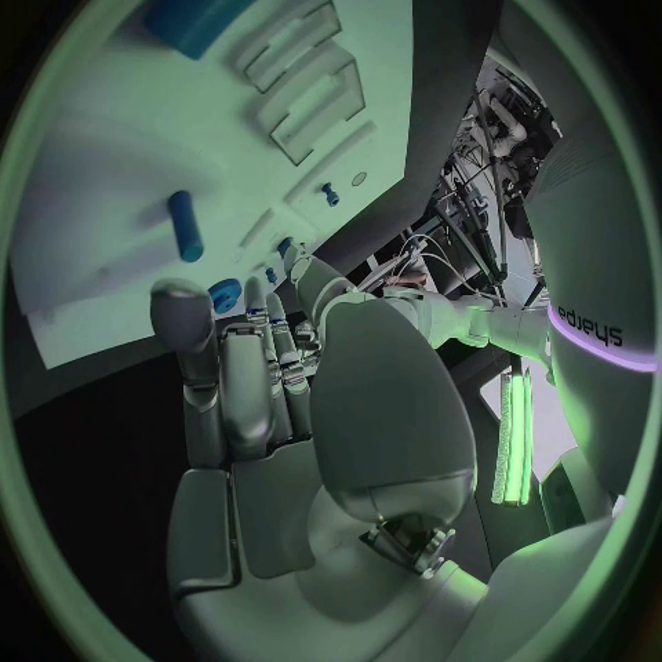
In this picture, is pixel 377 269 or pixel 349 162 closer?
pixel 349 162

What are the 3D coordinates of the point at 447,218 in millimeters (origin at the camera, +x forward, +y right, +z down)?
(557, 455, -333)

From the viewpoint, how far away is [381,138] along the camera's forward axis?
0.161 metres

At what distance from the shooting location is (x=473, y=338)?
403mm

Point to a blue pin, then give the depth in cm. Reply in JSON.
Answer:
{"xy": [185, 225], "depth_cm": 8.9}

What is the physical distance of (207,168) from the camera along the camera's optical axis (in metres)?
0.096

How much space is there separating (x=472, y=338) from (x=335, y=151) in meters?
0.485

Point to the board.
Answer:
(124, 181)

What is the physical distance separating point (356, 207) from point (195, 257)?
26.1 centimetres

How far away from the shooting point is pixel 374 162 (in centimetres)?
19.4

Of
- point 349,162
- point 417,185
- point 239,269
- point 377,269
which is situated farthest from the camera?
point 377,269

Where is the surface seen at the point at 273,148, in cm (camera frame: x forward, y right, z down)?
(11.7, -4.1, -11.5)

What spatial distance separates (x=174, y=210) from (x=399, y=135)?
0.241 metres

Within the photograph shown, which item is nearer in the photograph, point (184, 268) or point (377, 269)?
point (184, 268)

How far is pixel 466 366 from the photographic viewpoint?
2.483 metres

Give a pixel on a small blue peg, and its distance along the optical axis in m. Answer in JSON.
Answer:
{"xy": [331, 195], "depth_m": 0.183}

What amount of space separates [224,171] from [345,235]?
0.999ft

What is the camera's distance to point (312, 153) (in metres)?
0.142

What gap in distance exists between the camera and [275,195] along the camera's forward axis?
0.539 ft

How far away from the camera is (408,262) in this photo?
145.8cm
